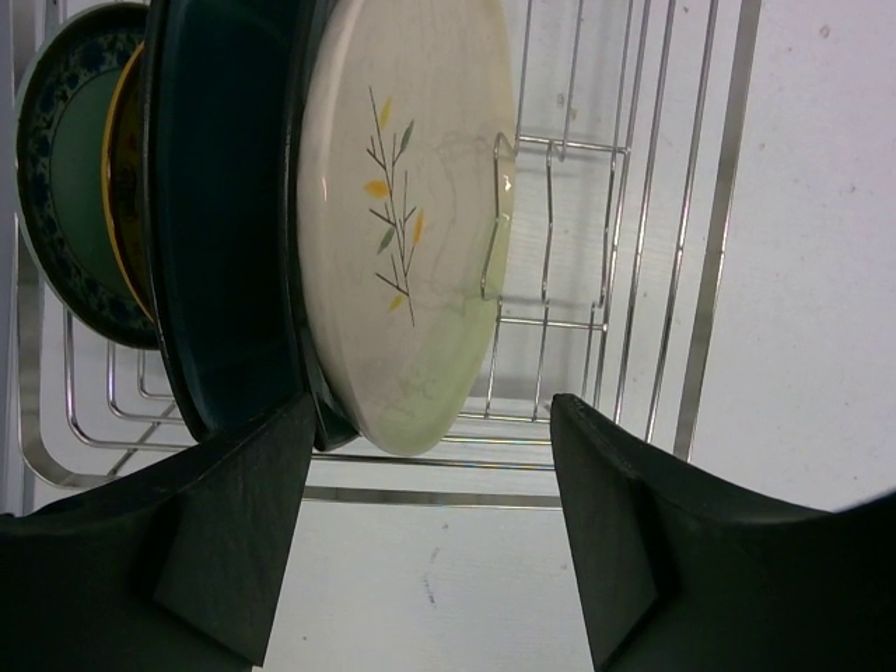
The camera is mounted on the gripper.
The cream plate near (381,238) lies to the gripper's left.
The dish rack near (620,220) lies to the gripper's right.
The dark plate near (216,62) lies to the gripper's left.
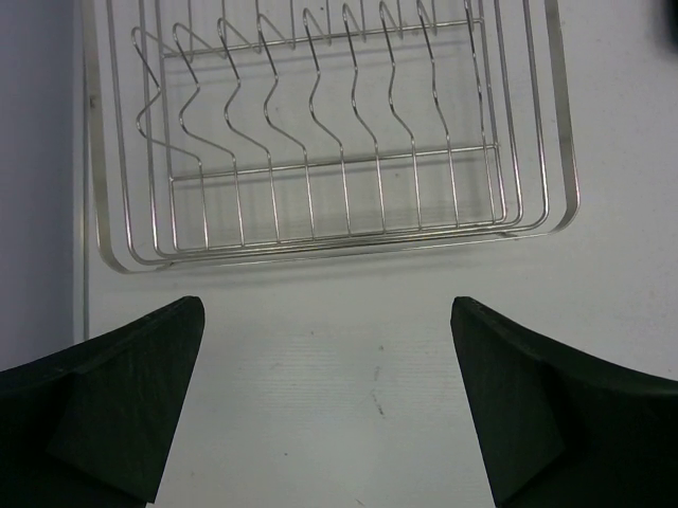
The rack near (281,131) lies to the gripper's left.
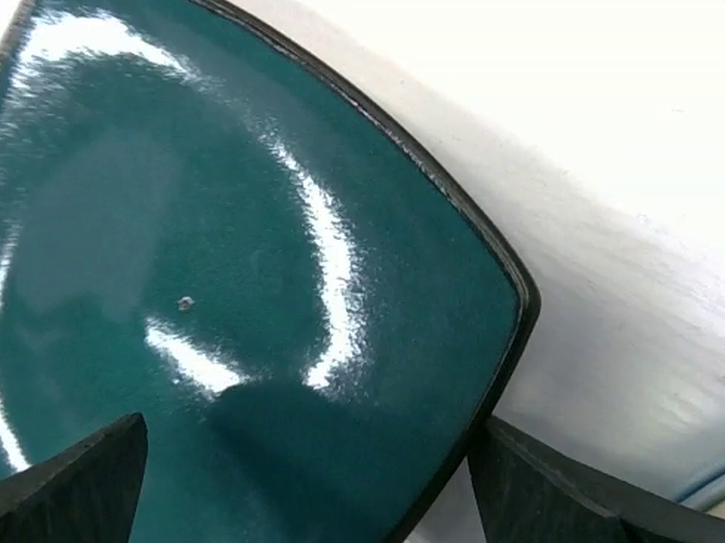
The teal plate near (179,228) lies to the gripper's left.
